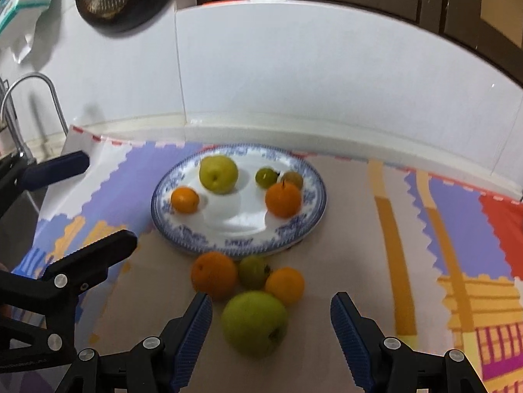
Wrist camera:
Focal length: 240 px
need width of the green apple 47mm
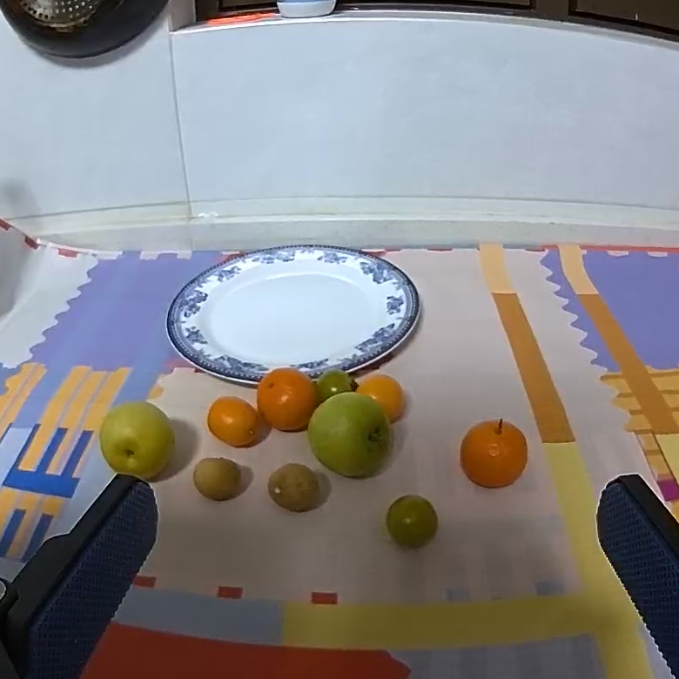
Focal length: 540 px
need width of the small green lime 28mm
